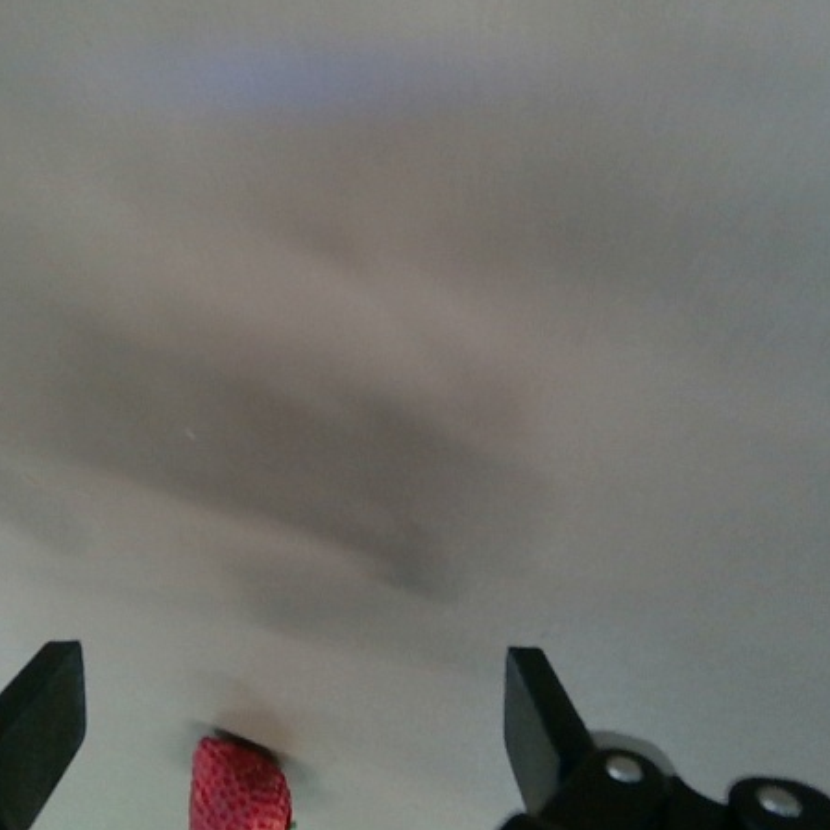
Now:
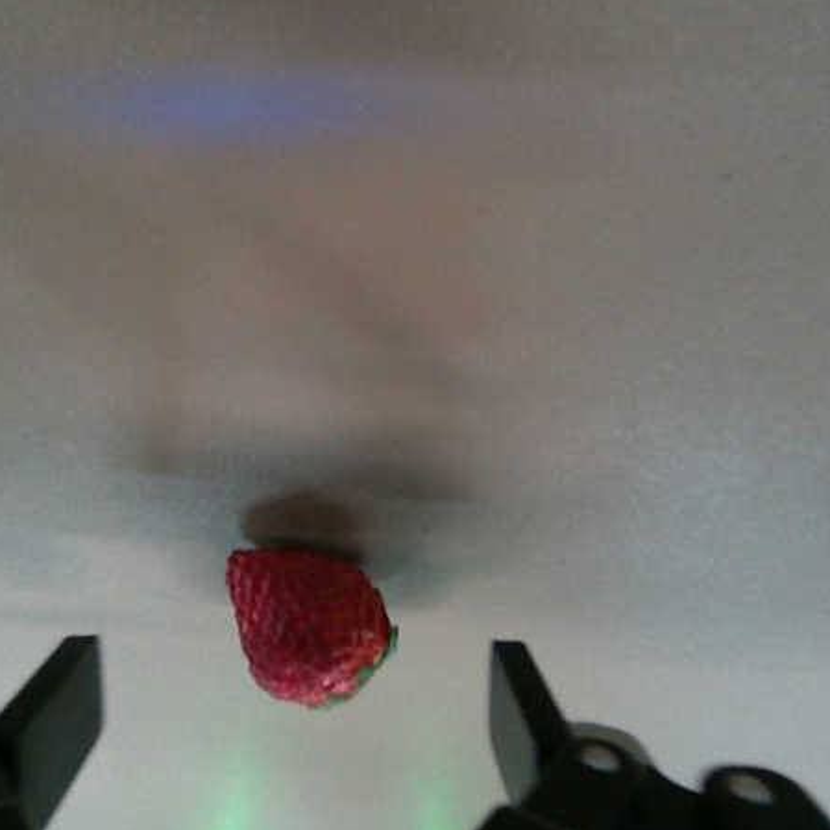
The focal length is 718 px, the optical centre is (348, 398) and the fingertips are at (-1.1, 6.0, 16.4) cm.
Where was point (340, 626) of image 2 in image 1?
[262, 814]
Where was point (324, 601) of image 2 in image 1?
[257, 792]
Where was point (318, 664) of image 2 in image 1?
out of view
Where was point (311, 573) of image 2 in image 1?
[253, 770]
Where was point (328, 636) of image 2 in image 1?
[252, 819]
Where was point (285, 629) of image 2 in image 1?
[226, 807]
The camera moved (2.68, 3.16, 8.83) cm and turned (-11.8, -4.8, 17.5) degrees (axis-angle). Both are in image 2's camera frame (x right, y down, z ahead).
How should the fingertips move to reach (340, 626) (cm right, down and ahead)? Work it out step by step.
Same point in image 1: (262, 814)
Lens distortion: small
Without the rotation = (262, 814) rotated by (11.8, 4.8, -17.5) degrees = (423, 634)
Shift in x = 423 - 340 = 83 px
Pixels from centre = 423 - 348 = 75 px
Depth = (focal length * move right - pixels from centre * move ahead) / shift = (718 * 2.68 - 75 * 8.83) / 83 = (1924.24 - 662.25) / 83 = 1261.99 / 83 = 15.2 cm
Right of the camera = (x - centre x) * depth / focal length = (340 - 348) * 15.2 / 718 = -0.2 cm
Down from the camera = (y - centre y) * depth / focal length = (626 - 398) * 15.2 / 718 = 4.8 cm
Offset = (right, down, depth) - fingertips = (-0.2, 4.8, 15.2) - (-1.1, 6.0, 16.4) = (0.9, -1.2, -1.2) cm
Between the fingers? maybe
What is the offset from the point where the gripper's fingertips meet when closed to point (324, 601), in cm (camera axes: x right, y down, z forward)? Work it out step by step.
Same point in image 1: (257, 792)
Lens distortion: small
Without the rotation = (257, 792) rotated by (11.8, 4.8, -17.5) degrees = (413, 618)
Shift in x = 413 - 324 = 89 px
Pixels from centre = 413 - 348 = 65 px
Depth = (focal length * move right - pixels from centre * move ahead) / shift = (718 * 2.68 - 65 * 8.83) / 89 = (1924.24 - 573.95) / 89 = 1350.29 / 89 = 15.2 cm
Right of the camera = (x - centre x) * depth / focal length = (324 - 348) * 15.2 / 718 = -0.5 cm
Down from the camera = (y - centre y) * depth / focal length = (601 - 398) * 15.2 / 718 = 4.3 cm
Offset = (right, down, depth) - fingertips = (-0.5, 4.3, 15.2) - (-1.1, 6.0, 16.4) = (0.6, -1.7, -1.2) cm
Between the fingers? maybe
